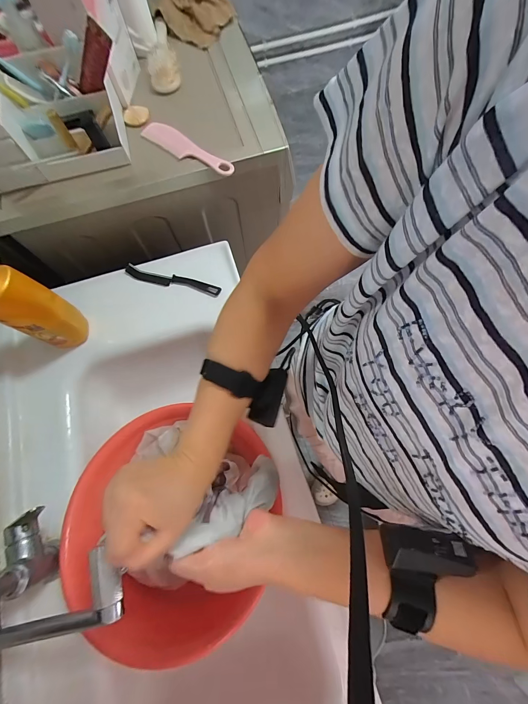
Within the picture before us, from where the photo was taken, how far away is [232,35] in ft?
2.197

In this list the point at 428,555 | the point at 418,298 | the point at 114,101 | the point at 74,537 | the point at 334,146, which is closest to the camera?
the point at 418,298

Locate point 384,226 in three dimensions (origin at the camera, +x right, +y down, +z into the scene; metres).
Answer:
(0.081, -0.085, 0.203)

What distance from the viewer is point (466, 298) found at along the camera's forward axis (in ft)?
0.534

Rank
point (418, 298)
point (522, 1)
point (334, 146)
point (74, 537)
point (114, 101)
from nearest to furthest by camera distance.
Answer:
point (522, 1)
point (418, 298)
point (334, 146)
point (74, 537)
point (114, 101)

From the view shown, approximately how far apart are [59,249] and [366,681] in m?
0.782

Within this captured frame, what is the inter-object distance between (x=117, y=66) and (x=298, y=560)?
0.806 m

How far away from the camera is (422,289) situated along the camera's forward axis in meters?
0.182

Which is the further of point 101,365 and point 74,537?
point 101,365

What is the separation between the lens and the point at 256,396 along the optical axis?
355 millimetres

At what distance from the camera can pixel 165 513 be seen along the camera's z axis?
272mm

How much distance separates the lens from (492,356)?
16.1cm

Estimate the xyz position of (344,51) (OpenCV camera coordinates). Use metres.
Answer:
(0.398, -1.477, 1.478)

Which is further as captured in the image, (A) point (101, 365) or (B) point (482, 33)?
(A) point (101, 365)

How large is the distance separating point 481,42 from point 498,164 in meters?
0.048

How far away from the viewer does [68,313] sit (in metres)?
0.545

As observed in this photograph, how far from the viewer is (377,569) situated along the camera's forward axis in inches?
10.80

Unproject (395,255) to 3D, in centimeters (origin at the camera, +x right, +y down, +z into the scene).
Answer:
(8.2, -6.0, 18.8)

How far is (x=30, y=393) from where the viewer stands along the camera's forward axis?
1.816ft

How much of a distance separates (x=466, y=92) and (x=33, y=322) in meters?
0.583

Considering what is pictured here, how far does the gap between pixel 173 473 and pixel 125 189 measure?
0.536 m

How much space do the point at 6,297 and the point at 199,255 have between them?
33.4 centimetres
